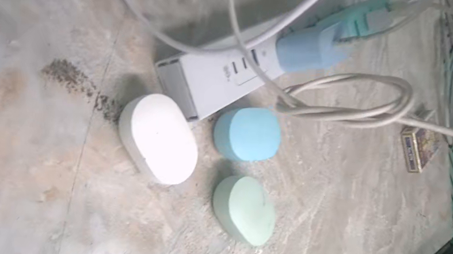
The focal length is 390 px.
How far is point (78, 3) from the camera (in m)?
0.240
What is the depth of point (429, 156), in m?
0.570
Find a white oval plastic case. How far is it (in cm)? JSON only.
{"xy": [159, 139], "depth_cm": 25.1}
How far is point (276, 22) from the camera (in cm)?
31.5
